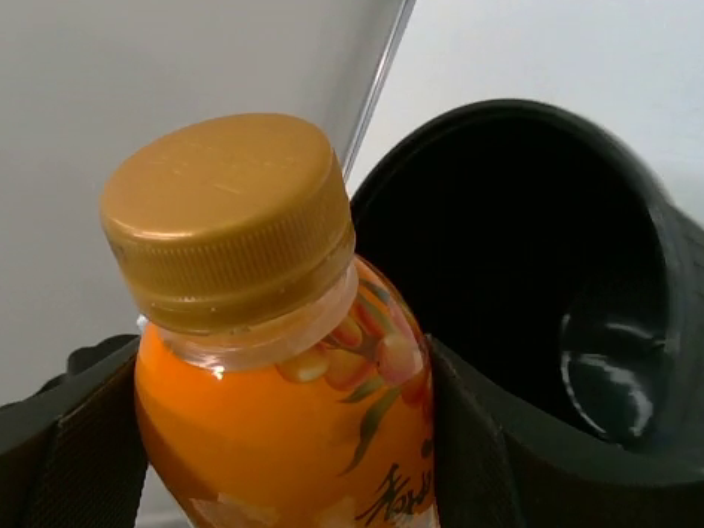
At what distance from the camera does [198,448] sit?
0.322 ft

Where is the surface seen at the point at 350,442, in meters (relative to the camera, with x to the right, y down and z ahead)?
(0.000, 0.030, 0.098)

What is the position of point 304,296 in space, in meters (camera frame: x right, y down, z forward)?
(-0.008, 0.005, 0.091)

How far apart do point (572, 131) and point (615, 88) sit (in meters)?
0.327

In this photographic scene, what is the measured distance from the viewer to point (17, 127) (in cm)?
65.6

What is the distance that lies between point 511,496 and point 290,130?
0.067m

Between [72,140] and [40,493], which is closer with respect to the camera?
[40,493]

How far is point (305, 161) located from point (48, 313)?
786 millimetres

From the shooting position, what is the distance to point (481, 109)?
33.7 cm

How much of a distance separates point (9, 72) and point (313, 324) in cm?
69.3

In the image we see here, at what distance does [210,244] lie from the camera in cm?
8.0

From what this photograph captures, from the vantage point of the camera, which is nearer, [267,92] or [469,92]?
[469,92]

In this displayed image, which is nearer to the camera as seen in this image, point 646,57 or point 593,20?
point 646,57

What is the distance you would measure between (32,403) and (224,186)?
49 millimetres

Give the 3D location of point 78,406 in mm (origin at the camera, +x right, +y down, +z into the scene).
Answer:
(-45, 23, 92)

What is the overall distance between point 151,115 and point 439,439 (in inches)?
28.28

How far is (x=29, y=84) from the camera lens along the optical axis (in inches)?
25.47

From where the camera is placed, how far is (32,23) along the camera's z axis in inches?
24.66

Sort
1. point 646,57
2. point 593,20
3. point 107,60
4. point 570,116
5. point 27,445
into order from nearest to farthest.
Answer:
1. point 27,445
2. point 570,116
3. point 646,57
4. point 593,20
5. point 107,60

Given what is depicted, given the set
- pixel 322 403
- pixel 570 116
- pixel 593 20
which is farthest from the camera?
pixel 593 20

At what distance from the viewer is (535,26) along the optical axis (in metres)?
0.632

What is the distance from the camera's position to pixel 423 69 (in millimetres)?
757

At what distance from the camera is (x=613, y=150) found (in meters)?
0.257
